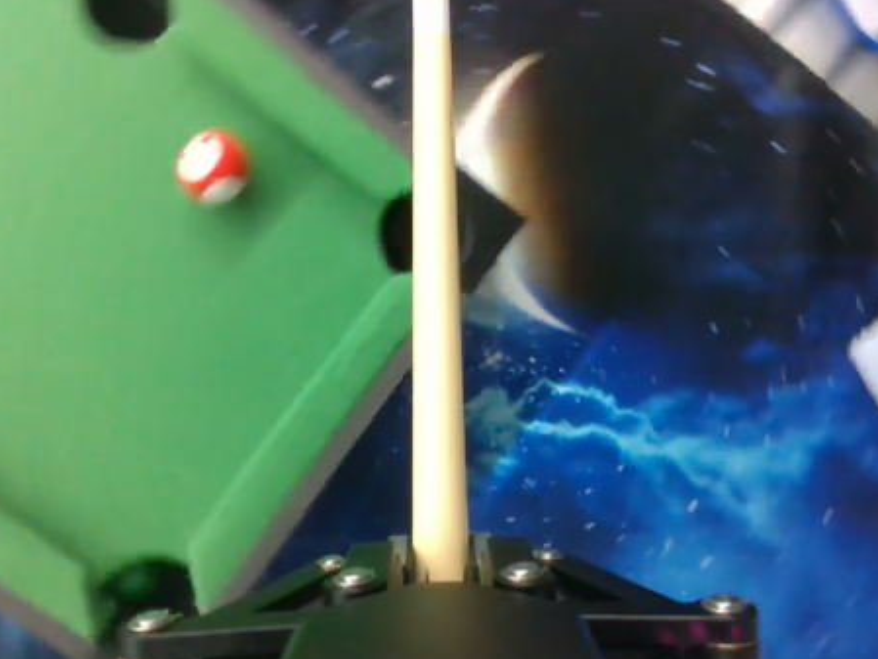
The distance from the camera to the cue near 439,442 comes out to 169 mm.
The breadth of the ball near 212,163 is about 26 mm.
In this image, the depth of the ball near 212,163 is roughly 318 mm.
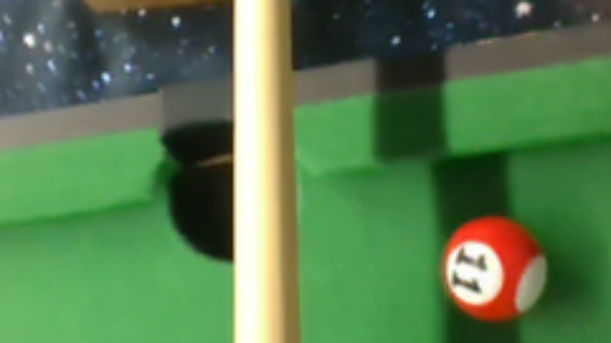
The distance from the camera to the pool ball near 493,252 comes out to 268 mm.
The breadth of the pool ball near 493,252 is about 24 mm.
